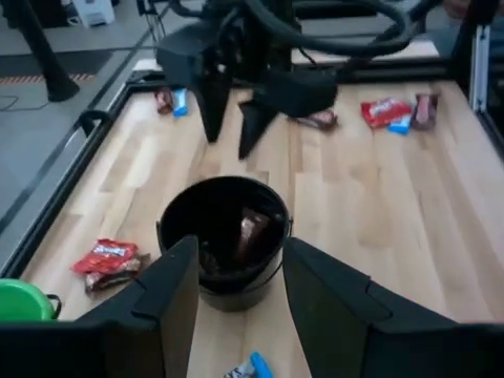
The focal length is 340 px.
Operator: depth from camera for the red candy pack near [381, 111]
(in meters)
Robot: about 0.642 m
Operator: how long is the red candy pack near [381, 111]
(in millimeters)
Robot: about 87 mm
